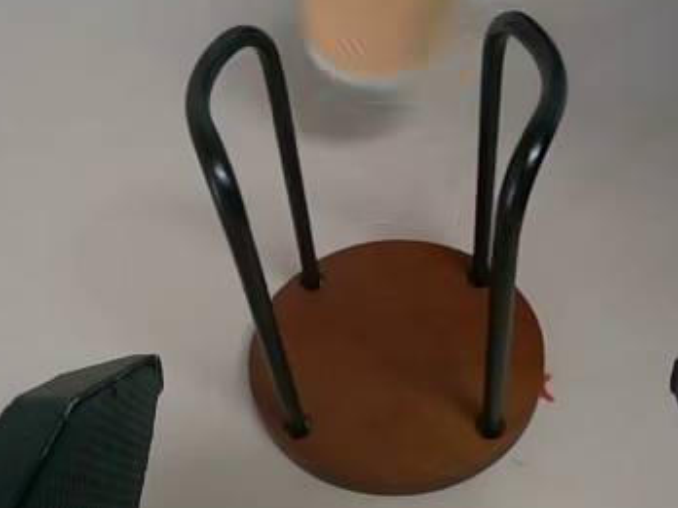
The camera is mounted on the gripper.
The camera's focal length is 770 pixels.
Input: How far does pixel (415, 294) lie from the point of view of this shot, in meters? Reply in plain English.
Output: The estimated depth of pixel (415, 294) from the camera is 0.291 m.
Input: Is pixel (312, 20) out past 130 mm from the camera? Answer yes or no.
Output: yes
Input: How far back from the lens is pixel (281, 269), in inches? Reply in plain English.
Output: The camera sees pixel (281, 269) at a depth of 12.4 in.
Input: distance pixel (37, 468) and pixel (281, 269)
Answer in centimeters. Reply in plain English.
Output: Pixel (281, 269) lies at a distance from pixel (37, 468) of about 24.8 cm.
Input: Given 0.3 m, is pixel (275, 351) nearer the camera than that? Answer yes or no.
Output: yes
